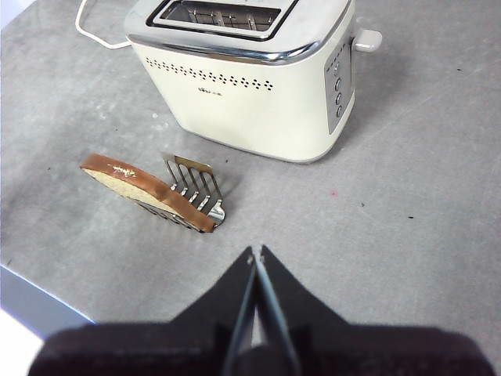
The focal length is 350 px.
Prompt: Is the gripper more to the left than the bread is?
Response: no

